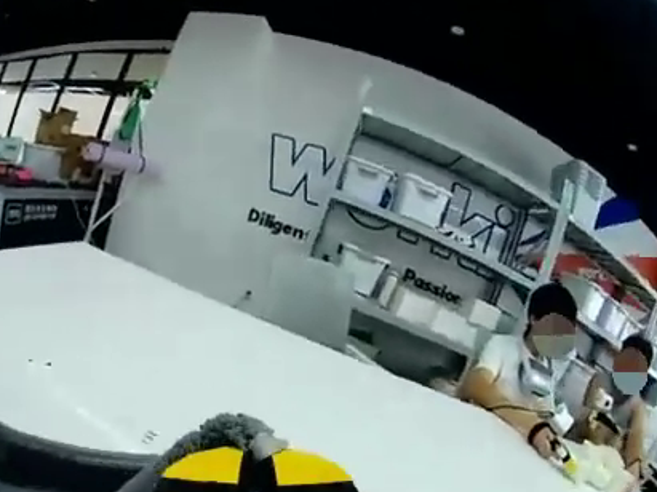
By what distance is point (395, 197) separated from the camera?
202.7 cm

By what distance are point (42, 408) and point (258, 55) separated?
277.8 cm

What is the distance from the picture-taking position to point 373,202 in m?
2.010

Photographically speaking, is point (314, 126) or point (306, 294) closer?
point (306, 294)

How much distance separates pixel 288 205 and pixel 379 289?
953 mm

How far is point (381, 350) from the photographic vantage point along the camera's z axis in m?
2.458

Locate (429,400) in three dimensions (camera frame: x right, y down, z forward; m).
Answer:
(0.296, 0.410, 0.835)

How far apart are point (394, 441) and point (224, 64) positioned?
9.166 feet

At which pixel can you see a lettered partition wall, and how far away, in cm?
[226, 146], 250.8 cm

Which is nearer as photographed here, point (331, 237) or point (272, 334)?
point (272, 334)

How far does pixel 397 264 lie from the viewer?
8.365 feet

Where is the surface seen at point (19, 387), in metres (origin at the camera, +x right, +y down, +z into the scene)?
(-0.402, 0.181, 0.275)

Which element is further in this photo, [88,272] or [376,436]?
[88,272]

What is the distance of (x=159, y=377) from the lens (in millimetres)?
472

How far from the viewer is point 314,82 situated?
2497mm

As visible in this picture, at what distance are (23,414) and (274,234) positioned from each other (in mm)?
2355

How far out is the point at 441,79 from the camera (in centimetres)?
245.5

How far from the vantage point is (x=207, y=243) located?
2.576 meters
